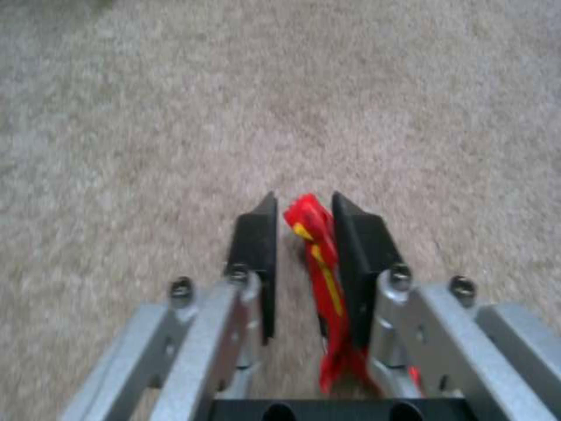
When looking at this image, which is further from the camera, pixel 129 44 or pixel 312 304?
pixel 129 44

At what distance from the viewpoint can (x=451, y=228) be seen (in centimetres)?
17.8

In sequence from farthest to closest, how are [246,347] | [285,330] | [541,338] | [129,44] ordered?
1. [129,44]
2. [285,330]
3. [246,347]
4. [541,338]

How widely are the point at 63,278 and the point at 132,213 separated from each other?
40 mm

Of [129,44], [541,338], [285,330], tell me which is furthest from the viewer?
[129,44]

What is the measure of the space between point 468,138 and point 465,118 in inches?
0.63

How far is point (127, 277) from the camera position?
0.148m

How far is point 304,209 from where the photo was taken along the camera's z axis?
137mm

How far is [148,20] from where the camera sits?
22.5 centimetres

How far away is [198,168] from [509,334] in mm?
158

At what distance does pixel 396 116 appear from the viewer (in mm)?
210

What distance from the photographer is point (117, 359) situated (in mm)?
64

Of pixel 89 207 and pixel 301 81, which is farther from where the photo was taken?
pixel 301 81

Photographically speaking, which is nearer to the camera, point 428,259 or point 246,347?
point 246,347

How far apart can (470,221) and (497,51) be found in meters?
0.152

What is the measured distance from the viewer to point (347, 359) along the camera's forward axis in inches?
5.07

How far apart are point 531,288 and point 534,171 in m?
0.073

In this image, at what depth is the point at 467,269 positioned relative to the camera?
0.168m

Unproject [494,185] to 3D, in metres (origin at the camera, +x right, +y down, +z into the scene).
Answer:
(0.144, -0.014, 0.194)

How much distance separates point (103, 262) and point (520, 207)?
0.838ft

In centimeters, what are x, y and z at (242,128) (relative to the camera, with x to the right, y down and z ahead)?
(-2.7, -4.2, 19.2)

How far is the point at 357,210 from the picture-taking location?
0.377ft

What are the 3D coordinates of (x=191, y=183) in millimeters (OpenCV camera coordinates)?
(-55, -13, 173)
